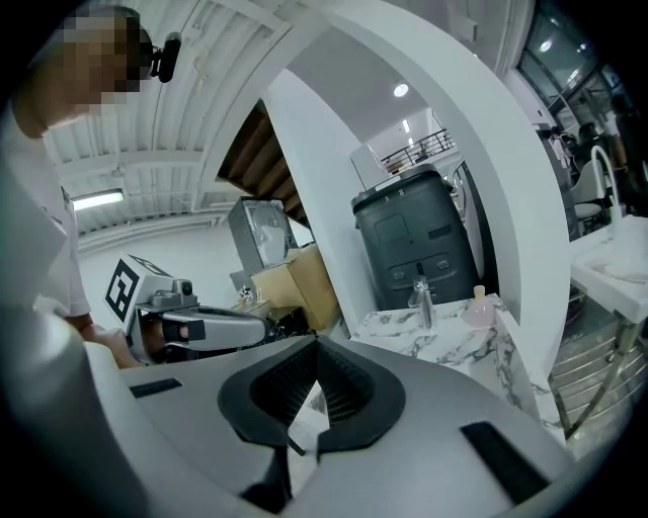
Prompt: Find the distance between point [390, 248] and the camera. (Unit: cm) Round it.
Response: 79 centimetres or so.

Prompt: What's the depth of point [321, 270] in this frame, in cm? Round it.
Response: Point [321, 270] sits about 99 centimetres away.

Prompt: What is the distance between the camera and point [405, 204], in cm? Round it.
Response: Looks like 70 centimetres.

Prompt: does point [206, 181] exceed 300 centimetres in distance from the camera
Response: No.

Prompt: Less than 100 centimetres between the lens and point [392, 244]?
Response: Yes.

